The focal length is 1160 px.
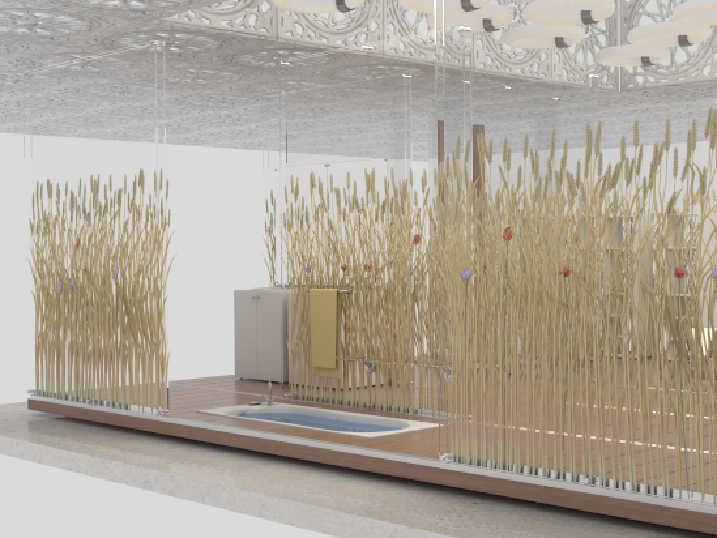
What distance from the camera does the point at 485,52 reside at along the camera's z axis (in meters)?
5.96

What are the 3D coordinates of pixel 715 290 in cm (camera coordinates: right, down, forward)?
(153, 9, 513)

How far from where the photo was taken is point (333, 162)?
27.9 ft

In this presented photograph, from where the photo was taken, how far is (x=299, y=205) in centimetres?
875

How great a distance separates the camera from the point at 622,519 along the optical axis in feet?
18.6

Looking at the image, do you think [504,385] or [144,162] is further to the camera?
[144,162]

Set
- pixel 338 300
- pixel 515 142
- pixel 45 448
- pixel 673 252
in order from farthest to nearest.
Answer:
pixel 338 300
pixel 45 448
pixel 515 142
pixel 673 252

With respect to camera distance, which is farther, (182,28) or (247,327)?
(247,327)

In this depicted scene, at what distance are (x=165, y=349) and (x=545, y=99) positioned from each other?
136 inches

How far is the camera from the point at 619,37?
5.43 metres

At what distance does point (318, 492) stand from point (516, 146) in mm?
2104

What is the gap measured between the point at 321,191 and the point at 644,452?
383 cm

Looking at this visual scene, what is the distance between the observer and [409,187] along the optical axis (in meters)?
7.99

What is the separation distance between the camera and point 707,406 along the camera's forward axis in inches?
203

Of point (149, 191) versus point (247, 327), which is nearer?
point (149, 191)

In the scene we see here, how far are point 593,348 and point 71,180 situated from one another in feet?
15.3

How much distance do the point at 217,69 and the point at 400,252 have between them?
3.30m

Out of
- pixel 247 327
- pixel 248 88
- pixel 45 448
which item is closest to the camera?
pixel 45 448

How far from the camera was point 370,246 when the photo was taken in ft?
27.1

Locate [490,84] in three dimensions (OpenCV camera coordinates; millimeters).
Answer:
(665, -938, 5941)

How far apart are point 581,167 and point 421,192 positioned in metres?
2.42

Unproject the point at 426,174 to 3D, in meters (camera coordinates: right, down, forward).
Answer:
(0.45, -0.64, 7.88)

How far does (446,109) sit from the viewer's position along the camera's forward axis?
20.1 ft
